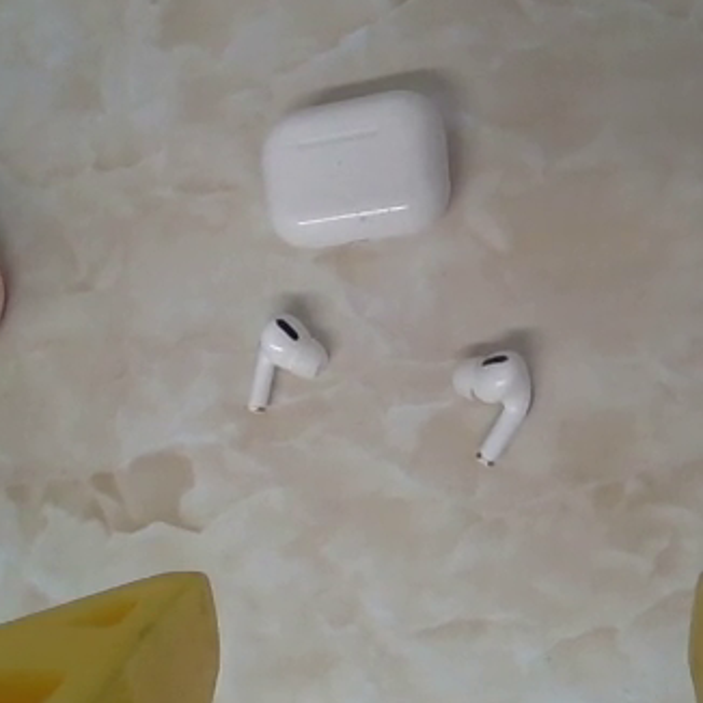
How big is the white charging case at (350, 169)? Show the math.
True span ~ 5.7 cm
Opposite edges: (266, 183), (445, 155)
Apparent span = sqrt((445 - 266)**2 + (183 - 155)**2) = 181 px
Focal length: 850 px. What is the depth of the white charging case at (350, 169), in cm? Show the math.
Depth = focal length * true span / apparent span = 850 * 5.7 / 181 = 26.8 cm
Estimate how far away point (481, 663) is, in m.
0.246
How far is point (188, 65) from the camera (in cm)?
30.0
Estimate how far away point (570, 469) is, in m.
0.246
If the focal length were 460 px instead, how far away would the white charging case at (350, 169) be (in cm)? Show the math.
Depth = focal length * true span / apparent span = 460 * 5.7 / 181 = 14.5 cm
